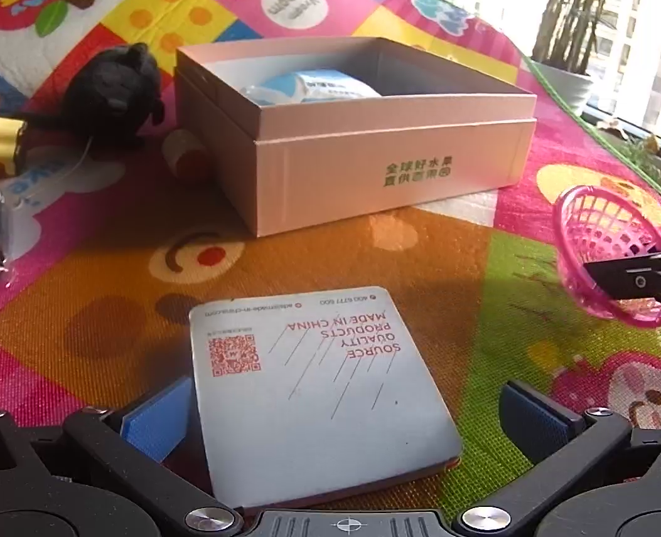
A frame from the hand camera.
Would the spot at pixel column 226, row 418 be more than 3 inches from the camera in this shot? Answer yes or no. yes
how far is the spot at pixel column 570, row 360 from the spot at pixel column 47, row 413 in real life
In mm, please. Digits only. 210
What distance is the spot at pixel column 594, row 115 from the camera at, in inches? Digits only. 70.4
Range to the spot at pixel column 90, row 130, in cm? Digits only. 30.5
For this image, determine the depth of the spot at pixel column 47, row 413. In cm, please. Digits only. 14.2
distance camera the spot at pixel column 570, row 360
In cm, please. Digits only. 18.1
